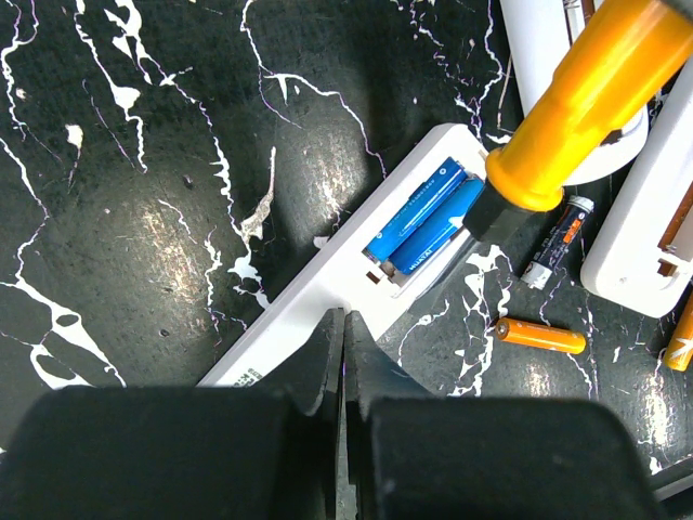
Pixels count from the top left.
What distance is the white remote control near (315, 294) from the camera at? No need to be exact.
15 centimeters.

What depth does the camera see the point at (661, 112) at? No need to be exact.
17 centimeters.

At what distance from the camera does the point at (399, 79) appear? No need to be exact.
15 centimeters.

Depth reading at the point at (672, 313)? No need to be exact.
21 centimeters.

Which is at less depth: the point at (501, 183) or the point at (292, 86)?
The point at (501, 183).

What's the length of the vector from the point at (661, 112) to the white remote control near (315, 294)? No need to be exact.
16 centimeters.

